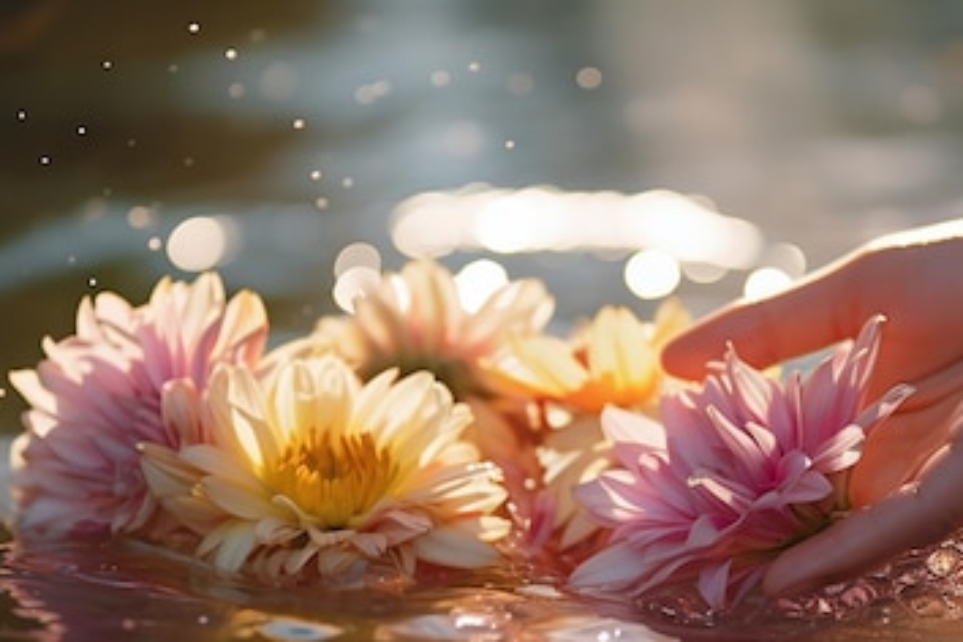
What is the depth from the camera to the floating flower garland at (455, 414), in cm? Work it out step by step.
Opposite edges: (9, 374), (879, 420)
Physical span parallel to the image plane ≈ 23.5 cm
Span in pixels = √((879 - 9)² + (420 - 374)²) = 871 px
Focal length ≈ 6320 px
Distance from the camera = focal length · physical span / span in pixels = 6320 · 23.5 / 871 = 170.5 cm
